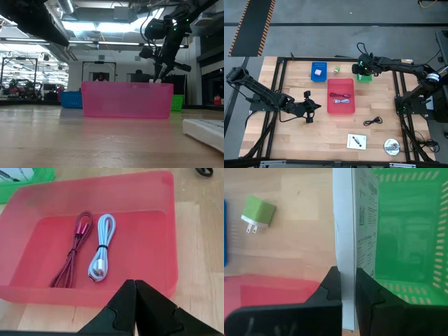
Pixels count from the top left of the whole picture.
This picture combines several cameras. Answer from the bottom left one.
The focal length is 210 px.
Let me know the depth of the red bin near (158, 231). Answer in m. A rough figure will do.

0.31

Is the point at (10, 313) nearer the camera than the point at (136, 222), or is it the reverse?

point at (10, 313)

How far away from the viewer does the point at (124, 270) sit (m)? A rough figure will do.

0.29

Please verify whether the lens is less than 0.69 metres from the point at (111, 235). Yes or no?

Yes.

